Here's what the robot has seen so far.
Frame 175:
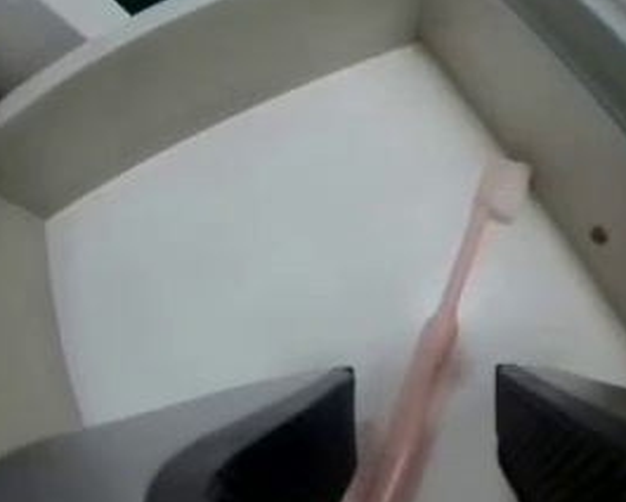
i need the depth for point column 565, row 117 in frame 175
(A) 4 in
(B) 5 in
(A)
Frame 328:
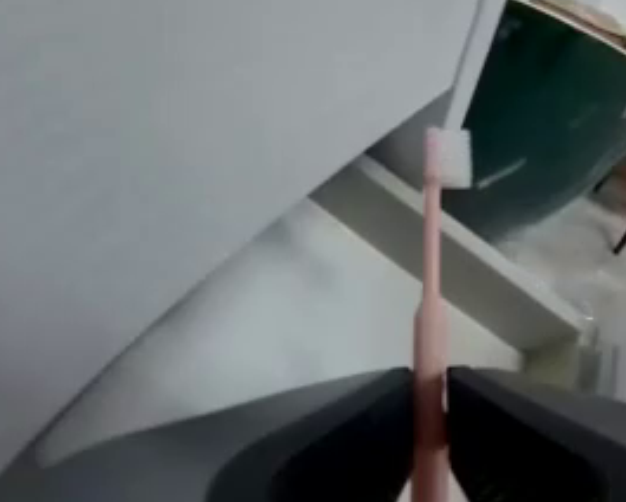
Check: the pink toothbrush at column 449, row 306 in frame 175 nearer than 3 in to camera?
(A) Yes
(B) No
(B)
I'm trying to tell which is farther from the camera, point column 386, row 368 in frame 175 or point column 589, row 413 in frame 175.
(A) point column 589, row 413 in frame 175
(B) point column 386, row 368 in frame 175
(B)
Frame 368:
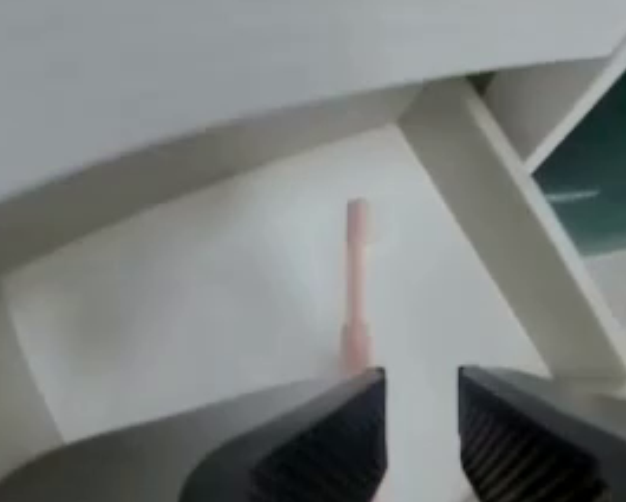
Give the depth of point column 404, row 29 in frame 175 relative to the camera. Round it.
6 in.
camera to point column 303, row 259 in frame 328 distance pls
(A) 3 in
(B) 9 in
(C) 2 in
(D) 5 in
(B)
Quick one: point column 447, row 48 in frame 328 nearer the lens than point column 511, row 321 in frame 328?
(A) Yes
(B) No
(A)
